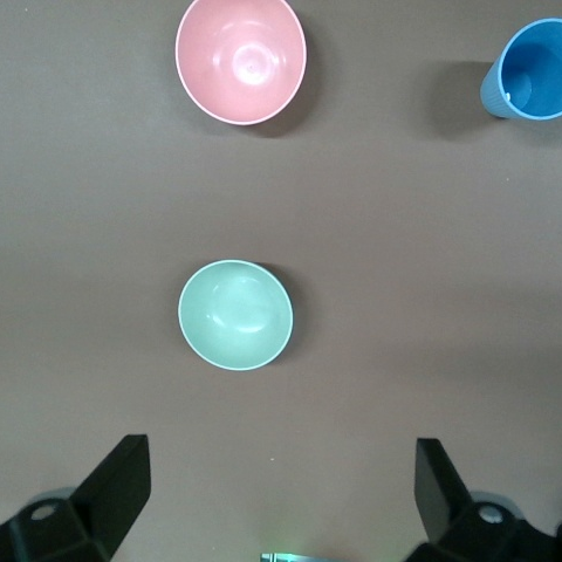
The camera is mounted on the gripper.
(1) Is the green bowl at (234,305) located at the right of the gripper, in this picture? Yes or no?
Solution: no
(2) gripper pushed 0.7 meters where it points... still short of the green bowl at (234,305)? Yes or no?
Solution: no
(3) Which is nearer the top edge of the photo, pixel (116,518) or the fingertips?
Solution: the fingertips
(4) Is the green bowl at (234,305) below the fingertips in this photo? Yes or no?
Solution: no
